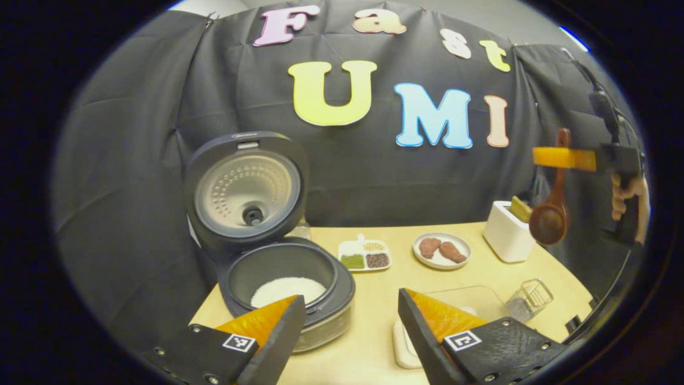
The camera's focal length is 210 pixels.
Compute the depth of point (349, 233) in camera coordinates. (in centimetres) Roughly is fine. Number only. 79
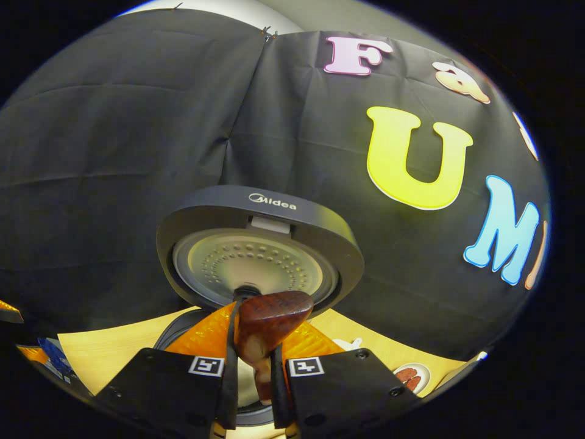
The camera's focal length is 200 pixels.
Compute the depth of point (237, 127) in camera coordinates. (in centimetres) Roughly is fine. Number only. 71
